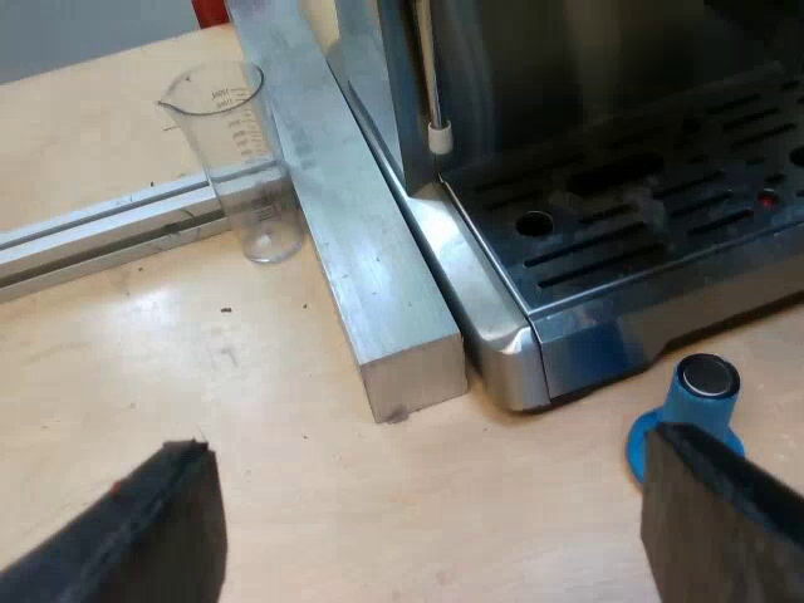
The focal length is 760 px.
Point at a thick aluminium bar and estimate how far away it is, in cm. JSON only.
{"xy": [358, 270], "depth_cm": 38.9}
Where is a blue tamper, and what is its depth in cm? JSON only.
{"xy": [694, 402], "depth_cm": 30.0}
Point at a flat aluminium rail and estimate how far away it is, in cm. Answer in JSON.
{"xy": [101, 233], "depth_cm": 47.2}
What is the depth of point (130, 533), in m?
0.087
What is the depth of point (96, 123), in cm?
59.9
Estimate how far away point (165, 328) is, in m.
0.451
